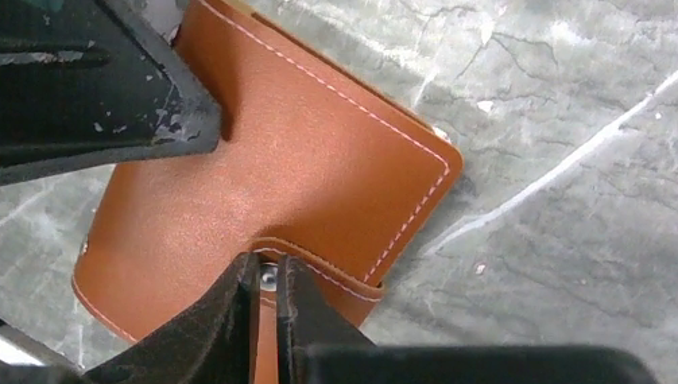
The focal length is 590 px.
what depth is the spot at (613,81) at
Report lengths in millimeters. 139 mm
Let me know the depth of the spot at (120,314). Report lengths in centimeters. 17.1 cm
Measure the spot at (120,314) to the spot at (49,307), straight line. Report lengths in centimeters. 5.0 cm
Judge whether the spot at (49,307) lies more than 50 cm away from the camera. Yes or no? No
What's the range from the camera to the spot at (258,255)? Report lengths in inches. 6.0 in
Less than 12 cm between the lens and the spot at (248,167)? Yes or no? No
